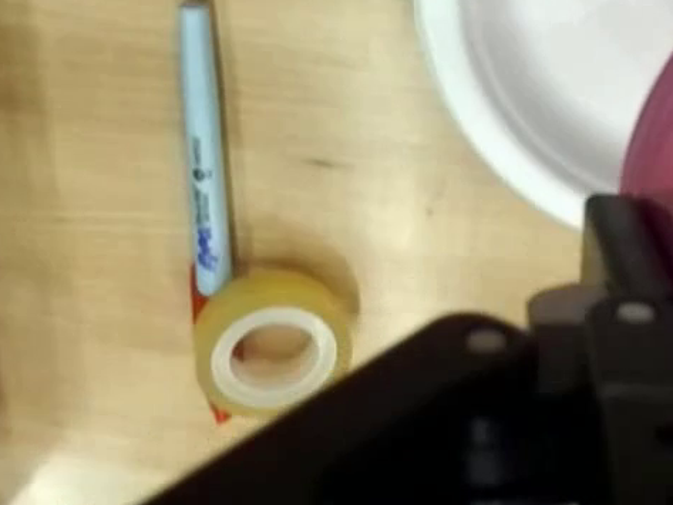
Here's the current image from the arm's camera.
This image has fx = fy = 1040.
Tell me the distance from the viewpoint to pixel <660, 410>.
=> Pixel <660, 410> sits about 9.8 centimetres away.
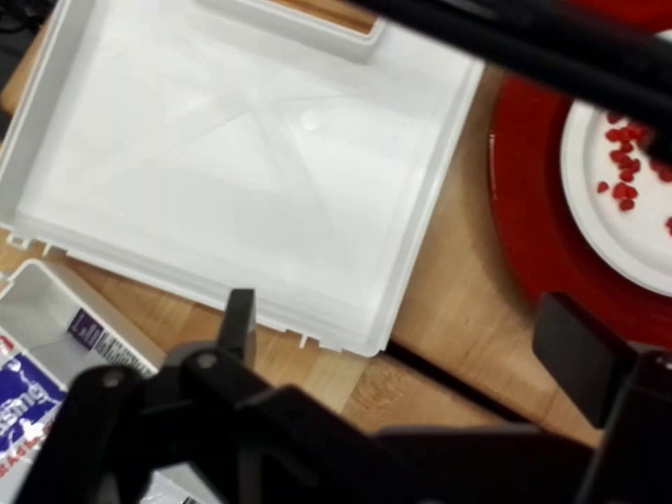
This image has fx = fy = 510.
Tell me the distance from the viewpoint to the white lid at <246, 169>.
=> The white lid at <246, 169> sits about 30.5 centimetres away.
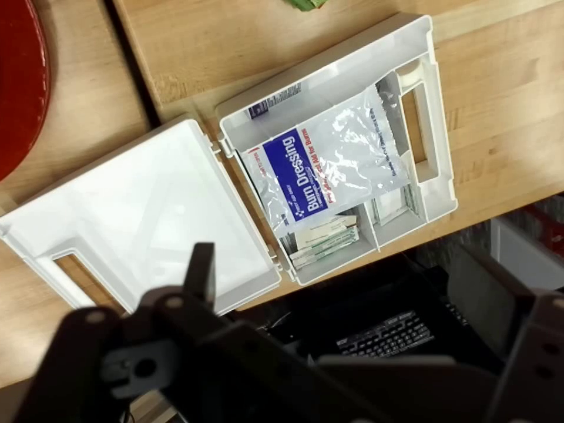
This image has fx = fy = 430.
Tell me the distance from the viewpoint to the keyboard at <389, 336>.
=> The keyboard at <389, 336> sits about 108.7 centimetres away.
